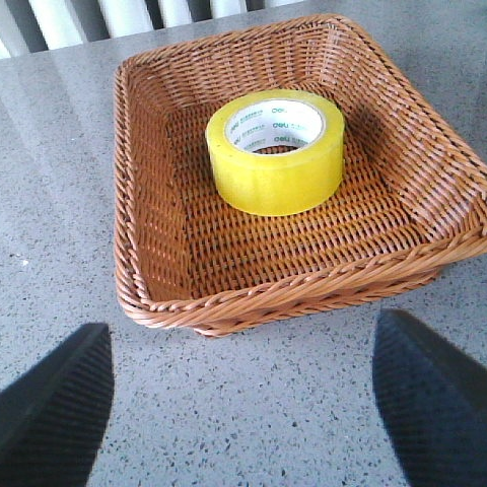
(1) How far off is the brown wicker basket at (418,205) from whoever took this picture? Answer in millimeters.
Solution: 367mm
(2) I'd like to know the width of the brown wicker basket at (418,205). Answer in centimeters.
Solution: 23.9cm
